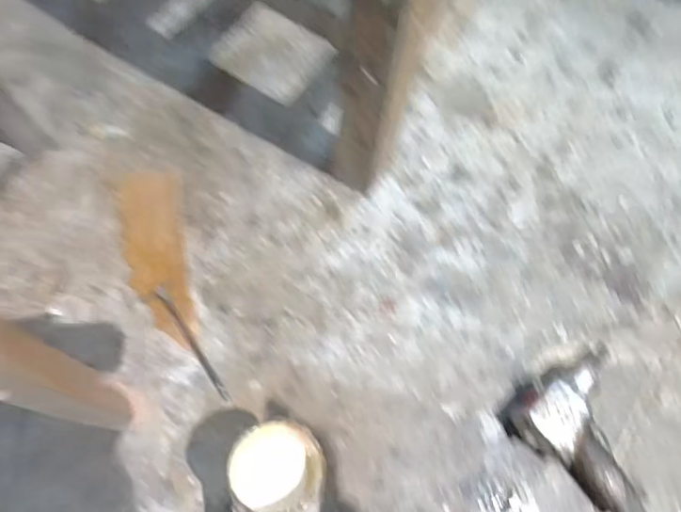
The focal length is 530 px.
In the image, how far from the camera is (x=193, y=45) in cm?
81.2

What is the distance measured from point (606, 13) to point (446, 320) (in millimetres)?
609

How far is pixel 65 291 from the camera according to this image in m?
0.658

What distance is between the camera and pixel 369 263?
0.681 meters

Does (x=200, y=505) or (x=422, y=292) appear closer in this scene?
(x=200, y=505)

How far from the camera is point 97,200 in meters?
0.704

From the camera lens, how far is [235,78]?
0.791 metres

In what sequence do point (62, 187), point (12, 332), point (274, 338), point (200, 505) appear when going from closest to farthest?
point (12, 332), point (200, 505), point (274, 338), point (62, 187)

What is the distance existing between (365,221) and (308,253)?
88 mm

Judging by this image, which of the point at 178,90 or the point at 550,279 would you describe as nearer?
the point at 550,279

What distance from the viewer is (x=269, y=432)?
469 millimetres

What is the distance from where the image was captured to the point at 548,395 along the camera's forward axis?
22.67 inches

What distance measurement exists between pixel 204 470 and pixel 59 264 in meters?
0.318

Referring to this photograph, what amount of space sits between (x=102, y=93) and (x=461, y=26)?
565 mm

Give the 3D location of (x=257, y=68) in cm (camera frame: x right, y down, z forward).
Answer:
(-12.6, -28.4, 80.3)

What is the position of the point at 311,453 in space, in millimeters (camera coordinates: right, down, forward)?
(-26, 177, 476)

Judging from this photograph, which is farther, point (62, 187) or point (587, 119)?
point (587, 119)

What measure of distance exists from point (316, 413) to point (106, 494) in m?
0.241

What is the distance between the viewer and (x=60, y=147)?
72.6cm

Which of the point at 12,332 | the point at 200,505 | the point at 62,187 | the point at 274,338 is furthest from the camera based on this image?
the point at 62,187

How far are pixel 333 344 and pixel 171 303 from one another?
20.6cm

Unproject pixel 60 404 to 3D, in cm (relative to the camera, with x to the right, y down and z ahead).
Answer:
(-23.2, 12.3, 43.9)

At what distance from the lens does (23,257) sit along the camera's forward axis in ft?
2.208
